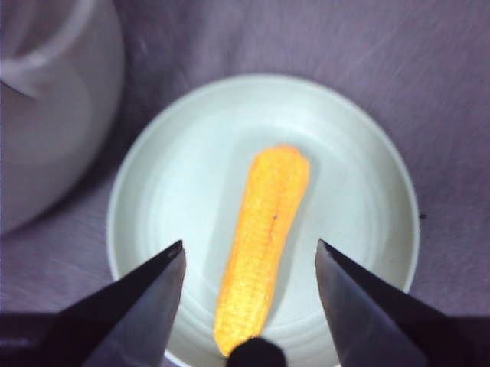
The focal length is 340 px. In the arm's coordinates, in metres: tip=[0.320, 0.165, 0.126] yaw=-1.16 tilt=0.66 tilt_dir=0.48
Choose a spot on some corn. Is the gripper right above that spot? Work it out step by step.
Corn: pixel (279, 170)
Spot straight below the gripper: (256, 261)
Error right in the picture: about 0.014 m
Error up in the picture: about 0.055 m
Picture right, in the arm's axes = (cos(yaw), sin(yaw)) = (cos(-1.16), sin(-1.16)) = (0.399, -0.917)
Picture up, in the arm's axes = (-sin(yaw), cos(yaw)) = (0.917, 0.399)
Move = error right * picture right + error up * picture up = 0.014 * (0.399, -0.917) + 0.055 * (0.917, 0.399) = (0.056, 0.009) m
Goal = tip + move = (0.320, 0.165) + (0.056, 0.009) = (0.376, 0.174) m
Distance to move = sqrt(0.056^2 + 0.009^2) = 0.057 m
Lined up (within 0.02 m)? 0.057 >= 0.02, so no
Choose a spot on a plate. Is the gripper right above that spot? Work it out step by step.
Plate: pixel (179, 186)
Spot straight below the gripper: (256, 261)
Error right in the picture: about -0.058 m
Error up in the picture: about 0.056 m
Picture right, in the arm's axes = (cos(yaw), sin(yaw)) = (cos(-1.16), sin(-1.16)) = (0.399, -0.917)
Picture up, in the arm's axes = (-sin(yaw), cos(yaw)) = (0.917, 0.399)
Move = error right * picture right + error up * picture up = -0.058 * (0.399, -0.917) + 0.056 * (0.917, 0.399) = (0.028, 0.076) m
Goal = tip + move = (0.320, 0.165) + (0.028, 0.076) = (0.348, 0.241) m
Distance to move = sqrt(0.028^2 + 0.076^2) = 0.081 m
Lined up (within 0.02 m)? 0.081 >= 0.02, so no
